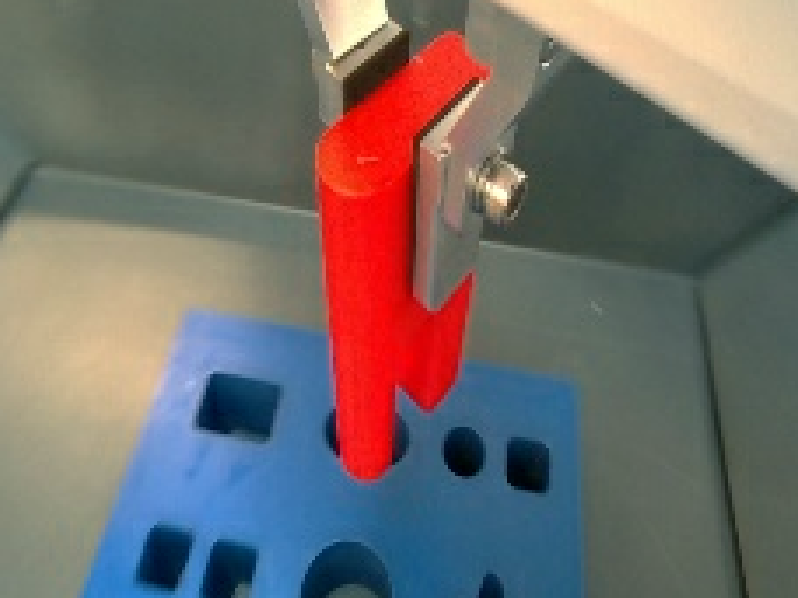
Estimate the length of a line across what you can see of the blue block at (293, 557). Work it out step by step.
Physical size ≈ 23.3 cm
Endpoints: (96, 557), (582, 557)
Size in pixels = 582 − 96 = 486 px
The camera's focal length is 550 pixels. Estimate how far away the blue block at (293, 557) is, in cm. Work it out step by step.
Distance = focal length × physical size ÷ size in pixels = 550 × 23.3 ÷ 486 = 26.4 cm
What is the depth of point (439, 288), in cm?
13.9
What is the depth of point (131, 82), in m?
0.402
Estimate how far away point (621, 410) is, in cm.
35.2
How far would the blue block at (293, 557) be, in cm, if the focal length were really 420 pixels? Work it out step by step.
Distance = focal length × physical size ÷ size in pixels = 420 × 23.3 ÷ 486 = 20.1 cm
